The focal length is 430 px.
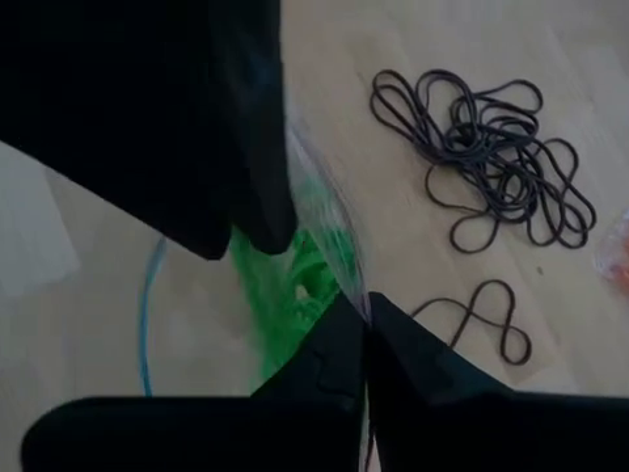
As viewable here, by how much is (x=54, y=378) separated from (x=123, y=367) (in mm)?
37

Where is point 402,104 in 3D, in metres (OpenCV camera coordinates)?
(0.063, -0.094, 0.304)

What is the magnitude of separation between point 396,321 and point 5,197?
264 millimetres

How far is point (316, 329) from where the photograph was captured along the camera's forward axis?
0.081 m

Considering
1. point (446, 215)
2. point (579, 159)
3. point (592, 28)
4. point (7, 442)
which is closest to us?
point (7, 442)

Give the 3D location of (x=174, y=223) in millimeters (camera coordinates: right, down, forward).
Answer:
(-30, -3, 93)

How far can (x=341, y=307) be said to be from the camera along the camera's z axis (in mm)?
92

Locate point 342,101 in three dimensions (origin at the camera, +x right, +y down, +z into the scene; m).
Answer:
(0.020, -0.094, 0.297)

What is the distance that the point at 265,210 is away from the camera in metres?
0.085

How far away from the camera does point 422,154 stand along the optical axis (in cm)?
29.7

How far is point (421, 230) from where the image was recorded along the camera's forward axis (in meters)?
0.289

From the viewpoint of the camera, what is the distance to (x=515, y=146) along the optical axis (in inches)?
11.95

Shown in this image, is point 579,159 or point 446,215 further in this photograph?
point 579,159

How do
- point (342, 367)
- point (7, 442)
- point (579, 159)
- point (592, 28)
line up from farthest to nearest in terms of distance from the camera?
point (592, 28), point (579, 159), point (7, 442), point (342, 367)

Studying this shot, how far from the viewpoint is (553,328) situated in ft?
0.954

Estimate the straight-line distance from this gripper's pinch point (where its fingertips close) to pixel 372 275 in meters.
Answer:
0.171

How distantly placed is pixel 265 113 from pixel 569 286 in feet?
0.974

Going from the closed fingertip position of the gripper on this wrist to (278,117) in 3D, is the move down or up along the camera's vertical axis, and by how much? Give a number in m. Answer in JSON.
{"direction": "up", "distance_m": 0.043}

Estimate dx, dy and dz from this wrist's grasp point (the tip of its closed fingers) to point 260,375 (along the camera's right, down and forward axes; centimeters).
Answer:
(-4.4, 6.5, 14.6)

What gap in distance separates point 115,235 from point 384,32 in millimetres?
235

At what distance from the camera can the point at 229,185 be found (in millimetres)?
78

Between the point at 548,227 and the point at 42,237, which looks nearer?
the point at 42,237

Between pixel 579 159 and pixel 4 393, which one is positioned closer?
pixel 4 393

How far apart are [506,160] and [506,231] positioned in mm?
50

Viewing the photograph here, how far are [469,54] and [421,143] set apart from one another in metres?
0.088

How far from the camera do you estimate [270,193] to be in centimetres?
8.6

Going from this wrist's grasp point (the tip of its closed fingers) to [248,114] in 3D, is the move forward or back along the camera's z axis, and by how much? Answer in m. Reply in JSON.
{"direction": "back", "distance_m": 0.039}
